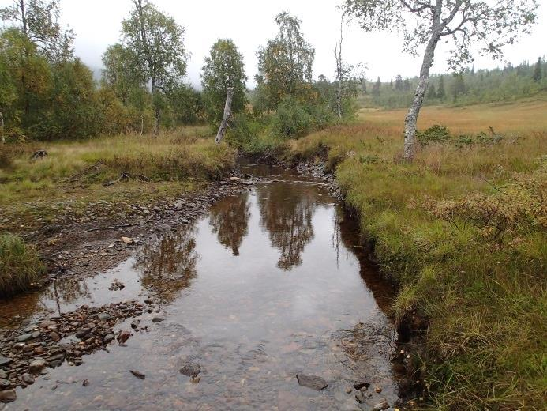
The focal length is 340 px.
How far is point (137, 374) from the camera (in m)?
4.62
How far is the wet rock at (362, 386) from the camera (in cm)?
446.1
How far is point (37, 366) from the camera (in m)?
4.66
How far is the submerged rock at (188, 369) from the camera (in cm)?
475.4
